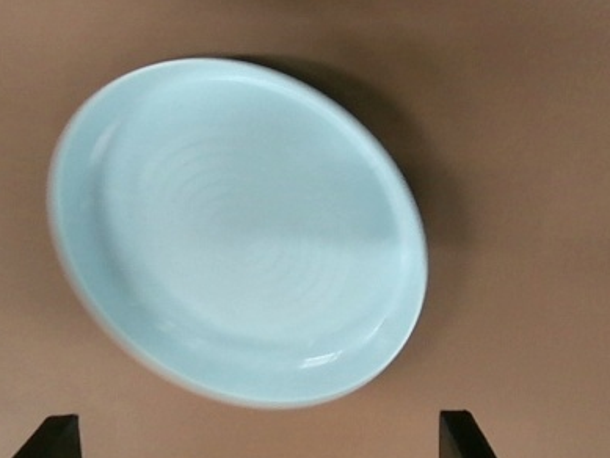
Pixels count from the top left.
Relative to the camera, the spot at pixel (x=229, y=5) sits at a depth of 9.7 in.
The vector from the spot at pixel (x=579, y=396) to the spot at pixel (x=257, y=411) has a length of 6.8 in.
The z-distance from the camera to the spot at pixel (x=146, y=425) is 15.4 in.
